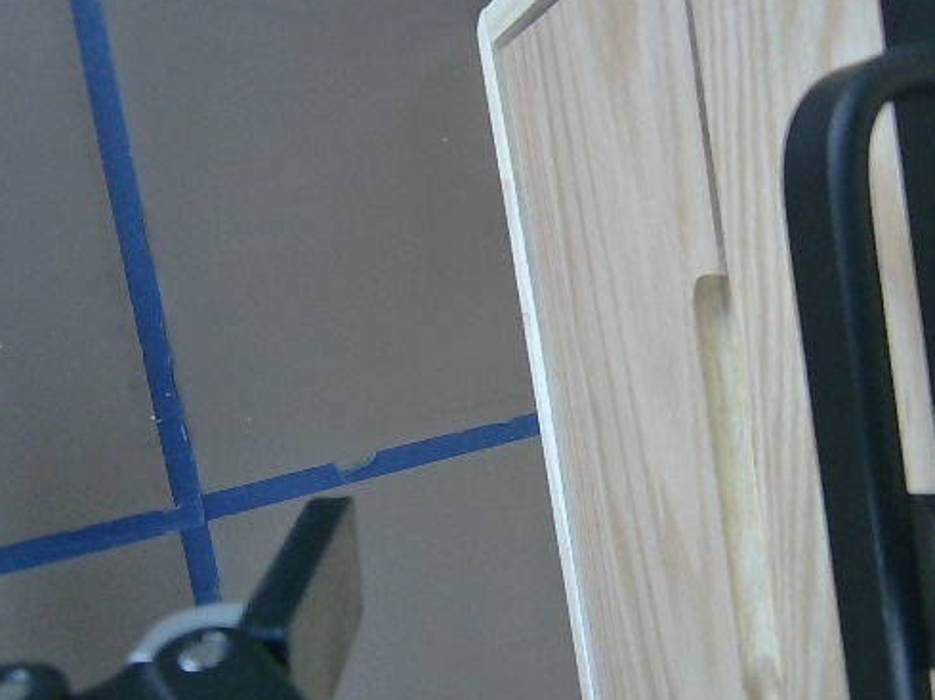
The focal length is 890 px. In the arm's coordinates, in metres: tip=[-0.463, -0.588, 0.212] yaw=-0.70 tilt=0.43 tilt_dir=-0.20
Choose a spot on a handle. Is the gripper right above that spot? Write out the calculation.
Handle: pixel (850, 428)
Going straight down, the gripper lands at: (411, 406)
Offset right in the picture ≈ 0.020 m
Offset up in the picture ≈ 0.021 m (measured parallel to the ground, though from here the point appears below the landing spot)
Picture right, in the arm's axes = (cos(yaw), sin(yaw)) = (cos(-0.70), sin(-0.70)) = (0.765, -0.644)
Picture up, in the arm's axes = (-sin(yaw), cos(yaw)) = (0.644, 0.765)
Move = offset right * picture right + offset up * picture up = 0.020 * (0.765, -0.644) + 0.021 * (0.644, 0.765) = (0.029, 0.003) m
Goal = tip + move = (-0.463, -0.588) + (0.029, 0.003) = (-0.434, -0.585) m
Length of the move = sqrt(0.029^2 + 0.003^2) = 0.029 m
Lined up (within 0.02 m)? 0.029 >= 0.02, so no
